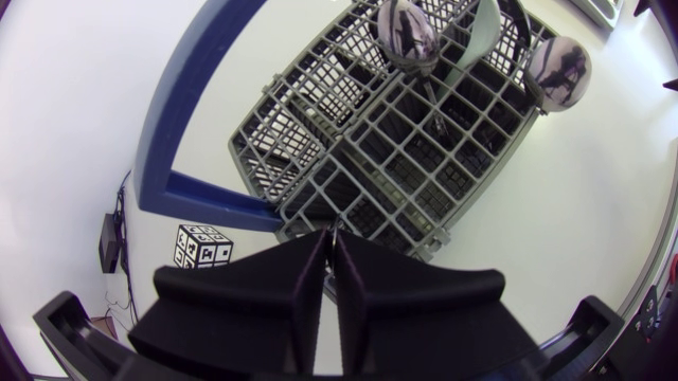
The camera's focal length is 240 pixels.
Q: How far does the small black-and-white patterned marker cube near (203, 246) lie from the point of view of this shot?
A: 265 millimetres
Q: Camera-to-spot at pixel (481, 31) range?
A: 87 millimetres
Q: Which would the camera see as farther away: the spot at pixel (360, 137) or the spot at pixel (238, 106)?
A: The spot at pixel (238, 106)
Q: How far into the scene is the spot at pixel (291, 193), counting from the camera?
A: 137 millimetres
Q: what depth is the spot at pixel (368, 118) at
A: 126 millimetres
Q: Roughly how far is the small black-and-white patterned marker cube near (203, 246) from the spot at pixel (291, 193) in the actual scene?
A: 204 millimetres
Q: The spot at pixel (363, 160) is how far from the camera?
A: 127 millimetres
Q: Estimate, in the real 3D scene, the distance from the spot at pixel (230, 164) to the spot at pixel (238, 106).
A: 97 millimetres
